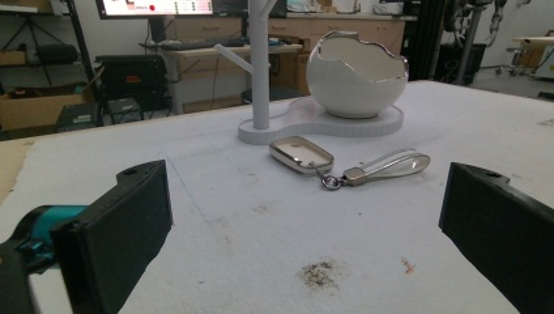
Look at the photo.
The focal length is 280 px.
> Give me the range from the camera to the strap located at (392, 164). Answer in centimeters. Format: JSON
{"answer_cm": 26.1}
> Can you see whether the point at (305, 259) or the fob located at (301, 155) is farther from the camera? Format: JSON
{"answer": "fob located at (301, 155)"}
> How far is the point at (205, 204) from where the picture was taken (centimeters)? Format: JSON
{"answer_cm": 21.7}
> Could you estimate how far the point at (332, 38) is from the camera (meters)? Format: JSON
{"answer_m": 0.399}
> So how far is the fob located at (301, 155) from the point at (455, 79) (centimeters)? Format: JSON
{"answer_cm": 390.4}
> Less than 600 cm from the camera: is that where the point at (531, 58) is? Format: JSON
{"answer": true}
